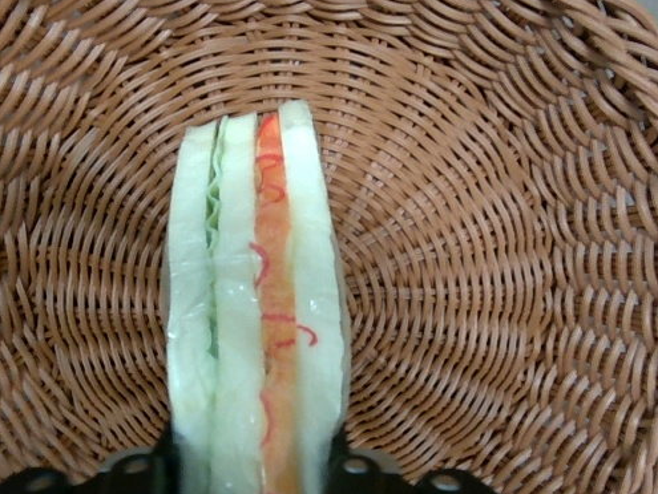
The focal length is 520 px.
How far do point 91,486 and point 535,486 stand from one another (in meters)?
0.173

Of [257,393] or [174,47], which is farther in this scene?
[174,47]

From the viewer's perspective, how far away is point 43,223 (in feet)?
0.676

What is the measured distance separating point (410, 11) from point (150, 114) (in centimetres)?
10.4

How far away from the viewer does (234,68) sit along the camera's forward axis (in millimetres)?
197

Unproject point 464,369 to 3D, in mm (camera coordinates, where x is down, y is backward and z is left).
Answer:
(53, -223, -58)

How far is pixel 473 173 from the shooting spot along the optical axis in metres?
0.206

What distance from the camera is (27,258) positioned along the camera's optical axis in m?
0.206

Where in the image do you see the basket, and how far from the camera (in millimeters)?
(509, 267), 214 millimeters

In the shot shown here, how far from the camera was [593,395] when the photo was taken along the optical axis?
0.203m

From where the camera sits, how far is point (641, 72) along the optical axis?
0.523 feet

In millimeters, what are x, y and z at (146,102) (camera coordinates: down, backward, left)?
(-56, -197, 71)

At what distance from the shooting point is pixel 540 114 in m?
0.193

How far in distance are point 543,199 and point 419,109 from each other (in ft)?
0.207

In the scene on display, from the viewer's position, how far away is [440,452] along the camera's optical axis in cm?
23.2

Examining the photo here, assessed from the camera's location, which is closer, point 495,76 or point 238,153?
point 238,153

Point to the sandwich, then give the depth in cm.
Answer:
[257, 319], 13.5 cm

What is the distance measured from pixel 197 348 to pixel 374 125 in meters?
0.115
